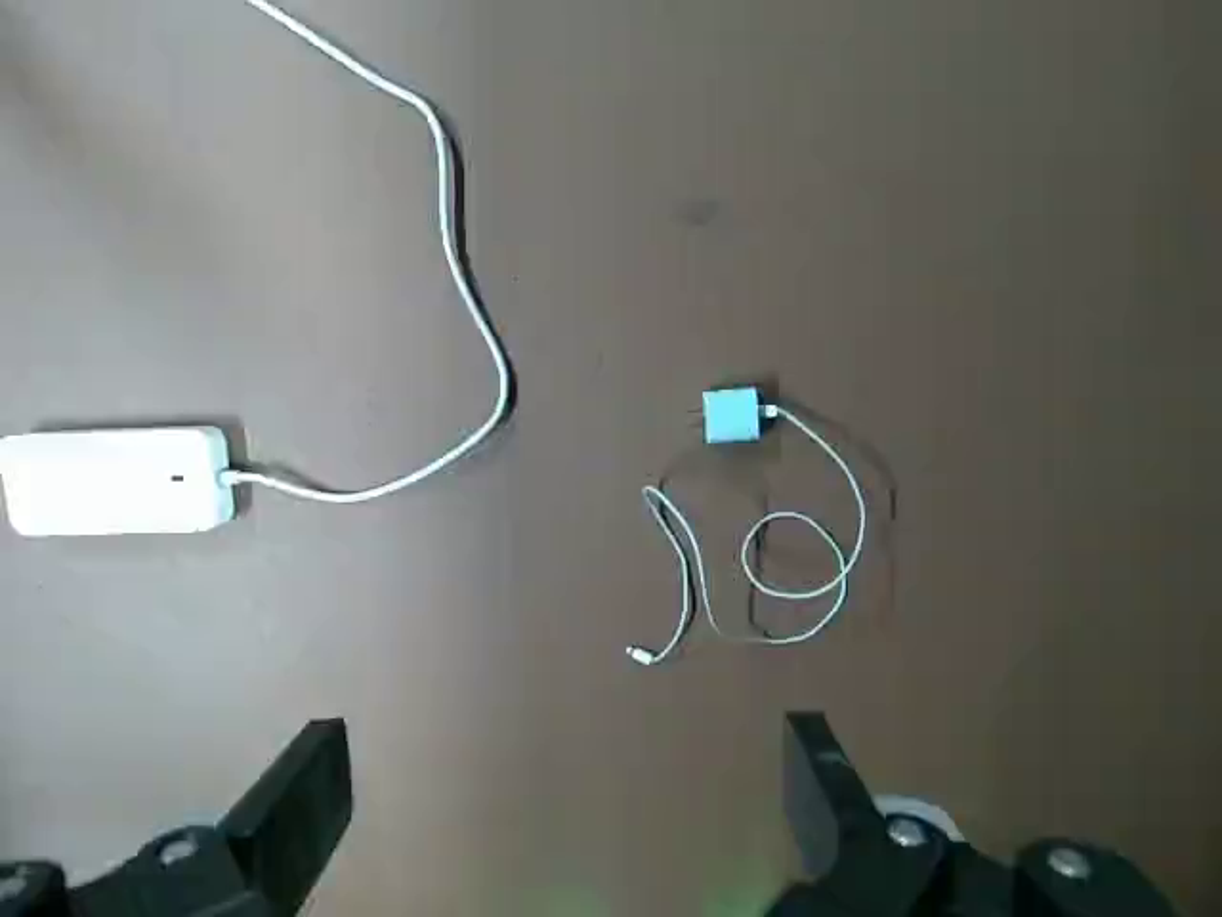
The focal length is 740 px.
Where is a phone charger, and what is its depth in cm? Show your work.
Location: (79, 482)
Edge pixels: (115, 431), (118, 534)
Size in pixels = √((118 − 115)² + (534 − 431)²) = 103 px
Actual size ≈ 8.8 cm
Distance = focal length × actual size / size in pixels = 740 × 8.8 / 103 = 63.2 cm
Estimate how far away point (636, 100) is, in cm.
58.6
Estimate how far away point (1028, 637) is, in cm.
64.8
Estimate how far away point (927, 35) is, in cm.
57.1
